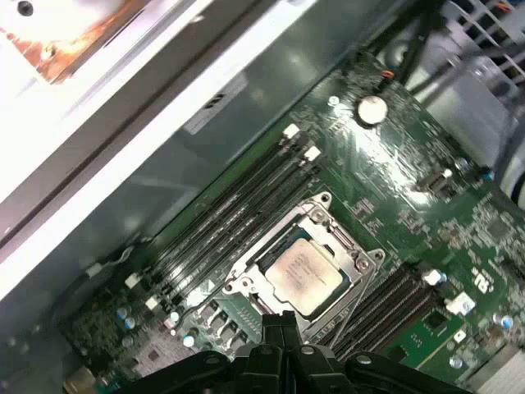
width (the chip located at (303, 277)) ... 4 centimeters.
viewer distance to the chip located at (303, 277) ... 23 centimeters.
